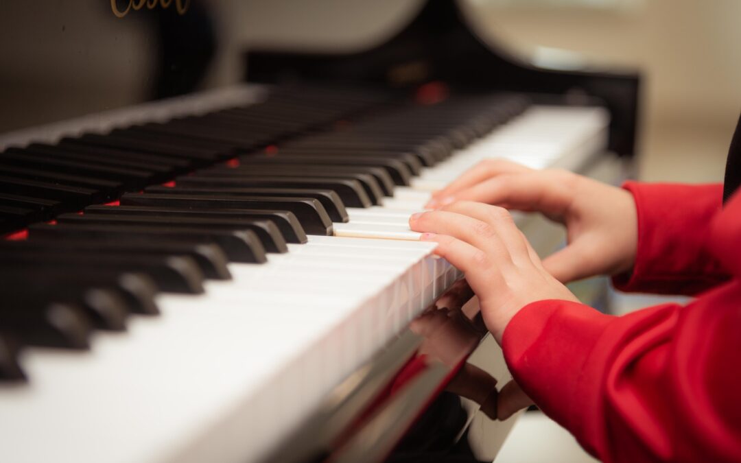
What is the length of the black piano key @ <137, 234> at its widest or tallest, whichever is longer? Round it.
9 cm
